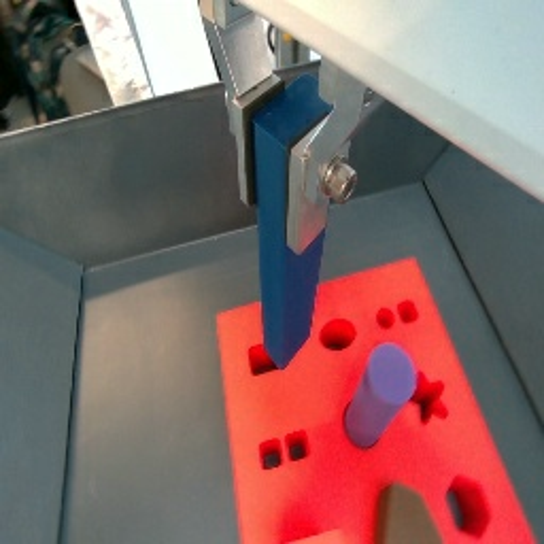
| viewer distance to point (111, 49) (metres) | 0.364 |
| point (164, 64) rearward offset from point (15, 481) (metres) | 0.102 |
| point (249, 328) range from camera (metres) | 0.350 |
